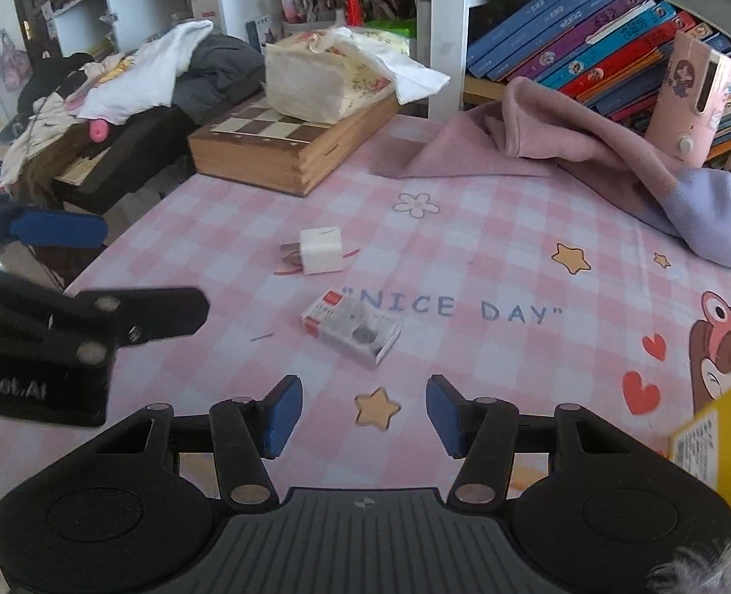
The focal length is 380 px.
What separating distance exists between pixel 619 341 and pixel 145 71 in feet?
2.10

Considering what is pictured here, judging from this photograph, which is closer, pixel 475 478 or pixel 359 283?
pixel 475 478

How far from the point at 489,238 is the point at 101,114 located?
568 millimetres

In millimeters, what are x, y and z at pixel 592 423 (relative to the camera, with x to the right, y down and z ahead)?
(55, 30, 77)

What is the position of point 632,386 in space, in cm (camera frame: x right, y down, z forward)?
(18.2, 6.1, 21.0)

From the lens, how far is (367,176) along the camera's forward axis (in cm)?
36.2

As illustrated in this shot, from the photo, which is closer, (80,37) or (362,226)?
(362,226)

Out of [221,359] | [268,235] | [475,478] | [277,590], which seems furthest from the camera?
[268,235]

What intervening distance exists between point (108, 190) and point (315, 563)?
0.52m

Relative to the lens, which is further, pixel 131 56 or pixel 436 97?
pixel 131 56

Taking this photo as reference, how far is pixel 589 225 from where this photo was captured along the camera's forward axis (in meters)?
0.32

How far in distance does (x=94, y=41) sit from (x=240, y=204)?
1.17 meters

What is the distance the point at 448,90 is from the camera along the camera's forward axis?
41.5 centimetres

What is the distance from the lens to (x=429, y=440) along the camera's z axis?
0.655 feet

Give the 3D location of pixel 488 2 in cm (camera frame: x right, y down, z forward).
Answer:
(16.8, -39.7, 38.5)

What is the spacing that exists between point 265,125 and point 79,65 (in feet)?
2.04

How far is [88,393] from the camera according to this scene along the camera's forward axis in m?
0.08

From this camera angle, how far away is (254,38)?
58.0 centimetres

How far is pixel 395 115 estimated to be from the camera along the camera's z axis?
0.45 meters

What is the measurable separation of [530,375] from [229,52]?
21.71 inches

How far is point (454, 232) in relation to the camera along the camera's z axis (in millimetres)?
308

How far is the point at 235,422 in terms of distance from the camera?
0.263 feet

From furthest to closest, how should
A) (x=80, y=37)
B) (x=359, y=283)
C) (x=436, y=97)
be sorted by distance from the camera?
(x=80, y=37) > (x=436, y=97) > (x=359, y=283)
